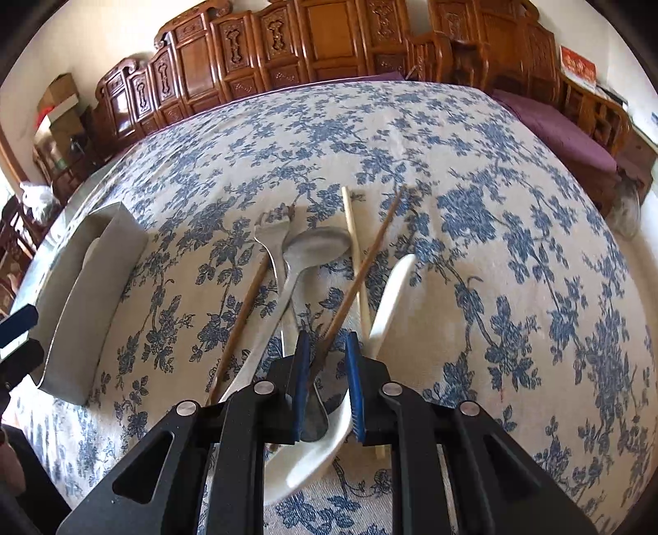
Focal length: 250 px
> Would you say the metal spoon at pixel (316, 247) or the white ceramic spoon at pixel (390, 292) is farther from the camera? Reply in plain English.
Of the metal spoon at pixel (316, 247) and the white ceramic spoon at pixel (390, 292), the one sitting further away is the metal spoon.
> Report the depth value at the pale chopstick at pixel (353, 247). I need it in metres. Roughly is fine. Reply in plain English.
The pale chopstick at pixel (353, 247) is at a depth of 0.17 meters.
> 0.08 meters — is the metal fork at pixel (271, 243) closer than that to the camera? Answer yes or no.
No
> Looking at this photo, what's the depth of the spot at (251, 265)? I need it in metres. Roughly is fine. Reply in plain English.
The depth of the spot at (251, 265) is 0.18 meters.
